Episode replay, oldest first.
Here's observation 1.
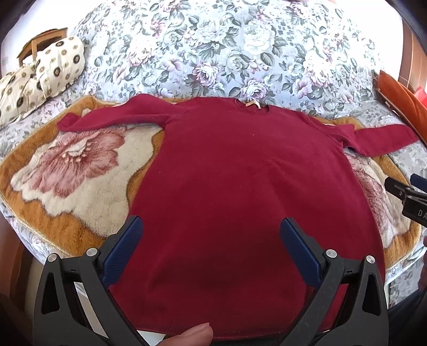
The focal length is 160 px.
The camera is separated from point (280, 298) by 4.2 inches.
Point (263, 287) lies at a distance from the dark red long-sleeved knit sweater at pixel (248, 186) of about 4.6 inches.
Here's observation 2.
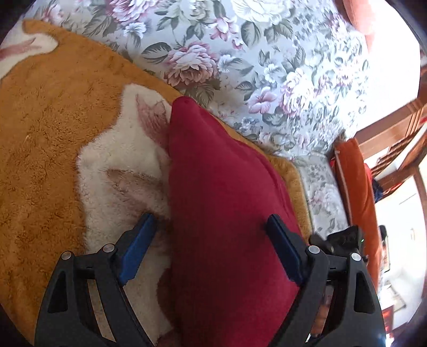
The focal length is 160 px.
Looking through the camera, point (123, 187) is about 4.3 inches away.
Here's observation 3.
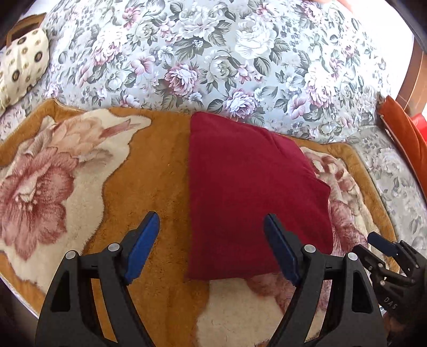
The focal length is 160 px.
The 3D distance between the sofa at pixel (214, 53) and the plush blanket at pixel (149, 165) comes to 11.5 inches.
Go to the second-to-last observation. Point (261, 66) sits 9.6 inches from the camera.
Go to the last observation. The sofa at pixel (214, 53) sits 12.1 inches from the camera.
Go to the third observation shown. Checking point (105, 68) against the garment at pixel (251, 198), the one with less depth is the garment at pixel (251, 198).
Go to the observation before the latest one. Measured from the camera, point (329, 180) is 16.8 inches away.
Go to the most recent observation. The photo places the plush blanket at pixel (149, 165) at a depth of 9.6 inches.
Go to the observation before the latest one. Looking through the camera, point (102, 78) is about 5.1 inches away.
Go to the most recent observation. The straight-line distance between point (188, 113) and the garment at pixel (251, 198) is 11.3 inches.
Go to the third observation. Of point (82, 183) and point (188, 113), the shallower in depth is point (82, 183).
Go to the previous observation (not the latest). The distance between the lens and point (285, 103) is 12.4 inches.
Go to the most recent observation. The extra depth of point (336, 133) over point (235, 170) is 7.5 inches.
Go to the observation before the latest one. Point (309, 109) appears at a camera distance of 13.8 inches.
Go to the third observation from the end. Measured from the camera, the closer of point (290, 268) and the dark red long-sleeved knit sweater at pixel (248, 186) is point (290, 268).
